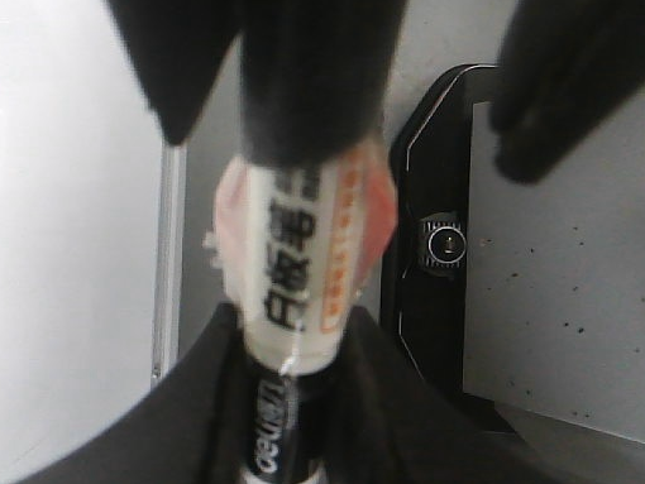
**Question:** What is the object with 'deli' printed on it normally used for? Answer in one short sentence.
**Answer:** It is used for writing on whiteboards.

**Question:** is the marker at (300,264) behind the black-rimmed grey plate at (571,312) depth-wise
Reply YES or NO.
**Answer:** NO.

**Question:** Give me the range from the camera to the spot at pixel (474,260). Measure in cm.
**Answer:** The camera is 80.0 centimeters from the spot at pixel (474,260).

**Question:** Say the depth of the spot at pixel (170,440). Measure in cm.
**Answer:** It's about 6.8 centimeters away.

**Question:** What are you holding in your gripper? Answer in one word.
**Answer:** Marker

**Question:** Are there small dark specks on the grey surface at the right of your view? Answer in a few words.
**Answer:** Yes, there are several.

